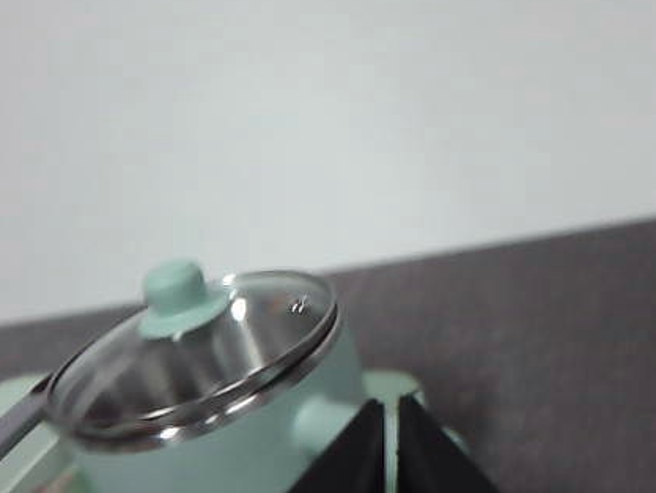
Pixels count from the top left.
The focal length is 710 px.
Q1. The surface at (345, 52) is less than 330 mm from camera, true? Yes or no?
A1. no

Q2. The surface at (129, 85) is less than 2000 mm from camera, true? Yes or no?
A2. yes

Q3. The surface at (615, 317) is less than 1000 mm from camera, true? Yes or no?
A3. yes

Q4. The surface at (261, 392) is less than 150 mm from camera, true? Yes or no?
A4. no

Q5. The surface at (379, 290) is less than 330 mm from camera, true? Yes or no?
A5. no

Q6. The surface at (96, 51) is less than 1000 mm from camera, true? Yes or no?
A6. yes

